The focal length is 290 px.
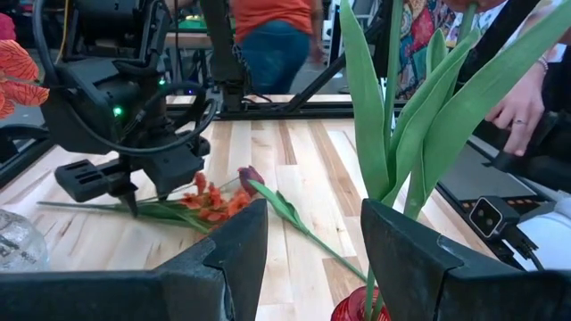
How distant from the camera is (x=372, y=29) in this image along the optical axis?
2.148 feet

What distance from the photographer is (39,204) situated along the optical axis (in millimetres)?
434

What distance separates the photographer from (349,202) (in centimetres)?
46.6

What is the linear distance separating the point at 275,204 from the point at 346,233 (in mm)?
110

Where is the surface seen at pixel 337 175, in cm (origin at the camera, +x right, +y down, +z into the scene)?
(9.0, 2.2, 53.2)

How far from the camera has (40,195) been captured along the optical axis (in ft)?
1.489

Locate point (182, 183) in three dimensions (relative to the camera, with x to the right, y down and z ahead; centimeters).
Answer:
(-12.0, 2.3, 32.7)

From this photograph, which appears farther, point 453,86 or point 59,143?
point 59,143

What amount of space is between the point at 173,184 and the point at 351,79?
25.9 centimetres

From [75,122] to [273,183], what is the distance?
0.309 metres

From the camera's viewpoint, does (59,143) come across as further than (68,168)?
No

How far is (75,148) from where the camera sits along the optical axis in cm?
25.7

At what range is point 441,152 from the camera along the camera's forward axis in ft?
0.455

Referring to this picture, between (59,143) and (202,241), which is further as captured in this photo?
(59,143)

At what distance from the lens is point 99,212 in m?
0.423

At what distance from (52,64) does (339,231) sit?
0.364m

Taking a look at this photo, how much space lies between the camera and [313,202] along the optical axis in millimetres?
463
